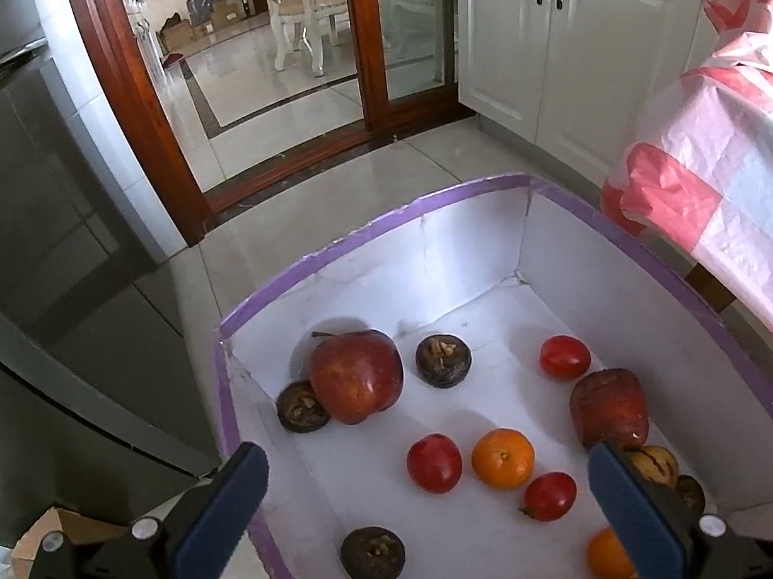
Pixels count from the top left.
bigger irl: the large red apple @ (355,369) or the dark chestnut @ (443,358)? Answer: The large red apple.
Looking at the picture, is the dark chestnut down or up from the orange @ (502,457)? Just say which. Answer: Up.
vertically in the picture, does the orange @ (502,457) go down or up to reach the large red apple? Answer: Up.
